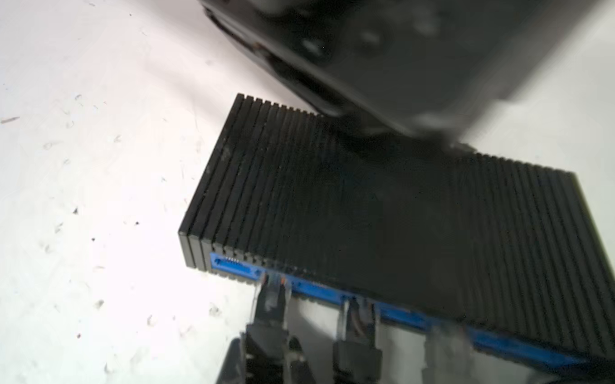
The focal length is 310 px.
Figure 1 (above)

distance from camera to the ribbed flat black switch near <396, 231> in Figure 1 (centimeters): 11.5
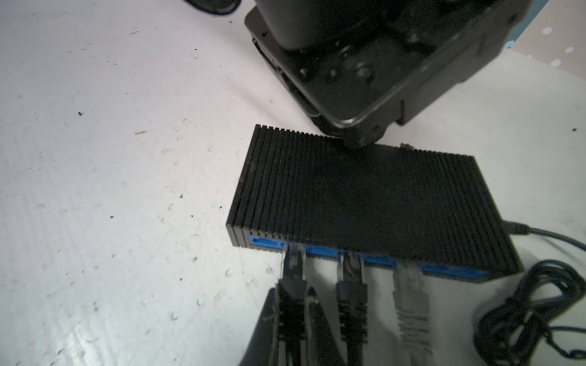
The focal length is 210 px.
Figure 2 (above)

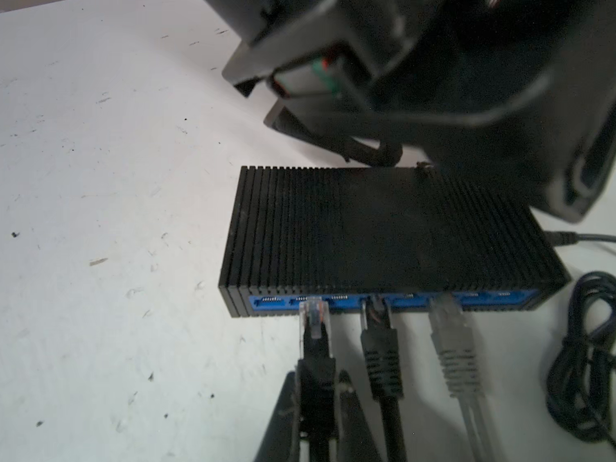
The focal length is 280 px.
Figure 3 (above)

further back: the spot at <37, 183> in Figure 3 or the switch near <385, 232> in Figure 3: spot at <37, 183> in Figure 3
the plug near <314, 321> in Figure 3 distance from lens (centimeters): 10.4
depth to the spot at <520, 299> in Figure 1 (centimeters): 10.9
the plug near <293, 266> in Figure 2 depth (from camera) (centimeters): 9.9
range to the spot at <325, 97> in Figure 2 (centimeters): 7.1
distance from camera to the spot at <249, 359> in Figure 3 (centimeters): 11.7
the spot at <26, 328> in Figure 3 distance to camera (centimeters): 12.7
